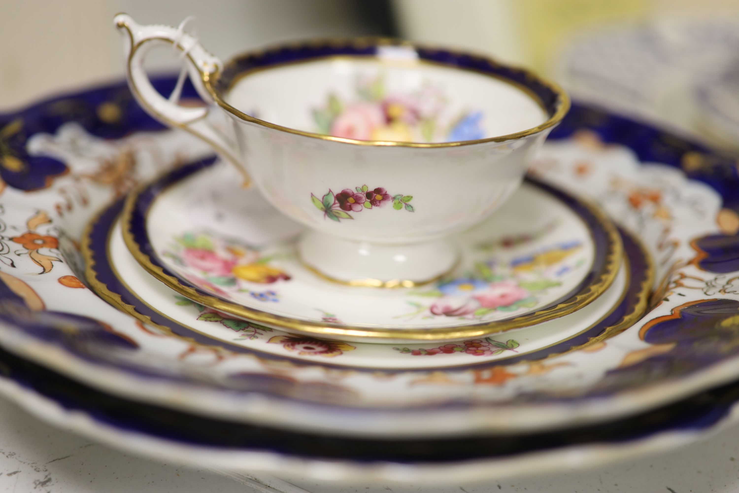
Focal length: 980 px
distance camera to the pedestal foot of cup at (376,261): 27.1 centimetres
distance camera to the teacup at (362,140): 25.4 centimetres
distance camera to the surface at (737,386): 21.5 centimetres
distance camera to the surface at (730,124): 35.2 centimetres
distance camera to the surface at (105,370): 20.0 centimetres
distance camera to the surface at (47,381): 20.8 centimetres
